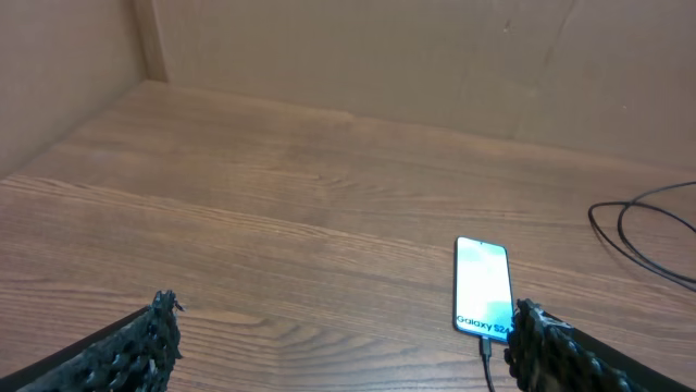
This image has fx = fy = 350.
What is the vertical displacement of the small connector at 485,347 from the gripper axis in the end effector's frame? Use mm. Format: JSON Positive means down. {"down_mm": 271}
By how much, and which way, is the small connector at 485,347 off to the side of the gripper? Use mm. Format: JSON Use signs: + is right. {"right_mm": 162}
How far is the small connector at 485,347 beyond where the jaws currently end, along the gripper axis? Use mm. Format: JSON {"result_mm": 224}
